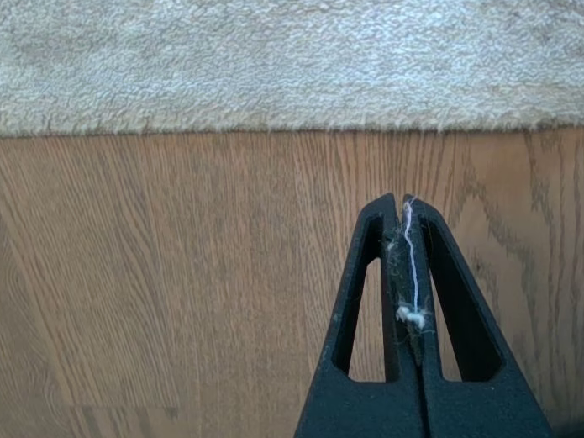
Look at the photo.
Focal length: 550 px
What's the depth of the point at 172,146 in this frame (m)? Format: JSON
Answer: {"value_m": 0.455}
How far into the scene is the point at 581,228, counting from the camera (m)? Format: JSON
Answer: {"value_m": 0.433}
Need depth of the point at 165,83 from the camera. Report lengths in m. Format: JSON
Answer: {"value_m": 0.427}
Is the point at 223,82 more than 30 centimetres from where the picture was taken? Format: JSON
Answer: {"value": true}
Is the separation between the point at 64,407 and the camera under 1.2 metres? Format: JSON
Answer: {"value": true}
